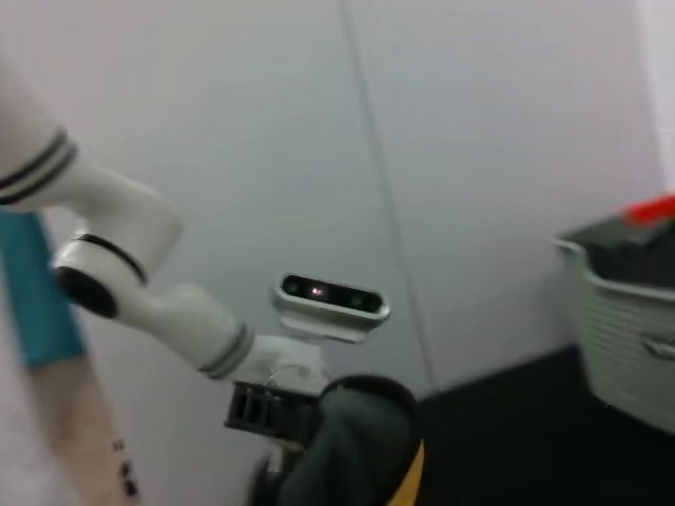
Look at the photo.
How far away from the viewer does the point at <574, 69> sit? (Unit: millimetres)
about 906mm
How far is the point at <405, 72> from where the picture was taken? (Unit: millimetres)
about 846mm
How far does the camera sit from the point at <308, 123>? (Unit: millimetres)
about 829mm
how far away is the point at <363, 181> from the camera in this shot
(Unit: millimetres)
about 861mm
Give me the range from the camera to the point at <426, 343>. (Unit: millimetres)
about 927mm
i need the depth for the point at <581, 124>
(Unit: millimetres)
about 926mm
